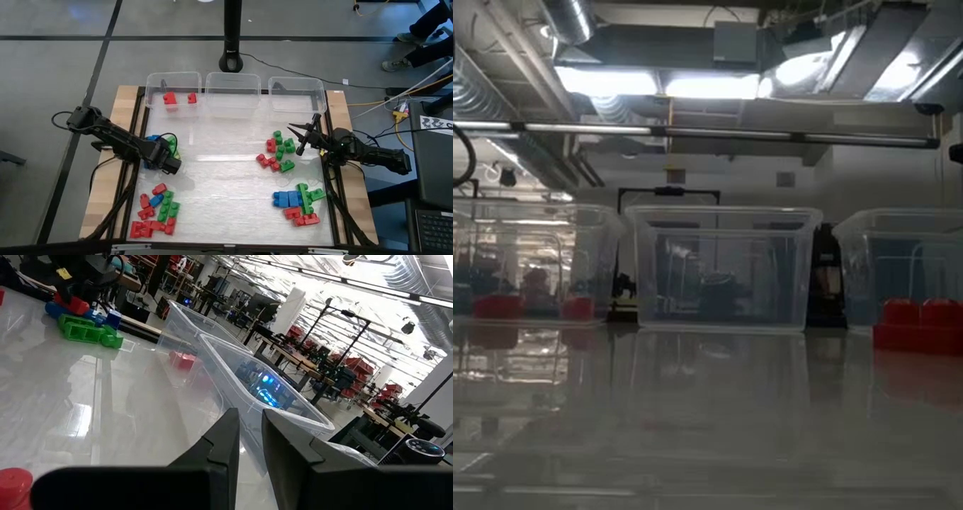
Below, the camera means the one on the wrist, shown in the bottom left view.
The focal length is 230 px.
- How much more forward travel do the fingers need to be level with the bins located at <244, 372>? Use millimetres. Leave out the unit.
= 423
